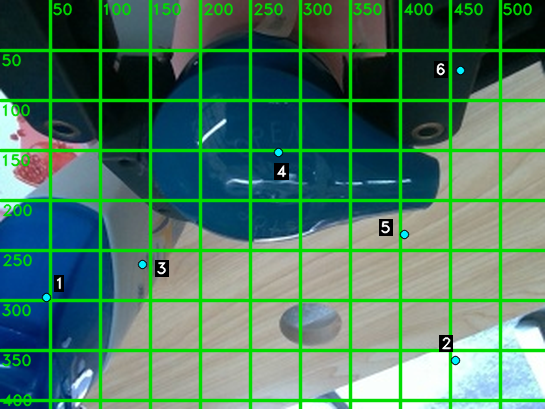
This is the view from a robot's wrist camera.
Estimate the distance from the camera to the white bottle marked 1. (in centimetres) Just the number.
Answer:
7.9
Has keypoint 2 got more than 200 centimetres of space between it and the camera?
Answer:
no
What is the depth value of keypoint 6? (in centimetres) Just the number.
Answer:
5.6
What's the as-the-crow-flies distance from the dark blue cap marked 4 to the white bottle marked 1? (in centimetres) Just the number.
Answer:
5.6
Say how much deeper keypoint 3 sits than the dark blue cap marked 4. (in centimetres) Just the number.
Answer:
4.3
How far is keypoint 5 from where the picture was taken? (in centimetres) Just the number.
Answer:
24.8
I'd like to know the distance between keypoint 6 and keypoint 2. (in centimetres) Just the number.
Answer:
142.0
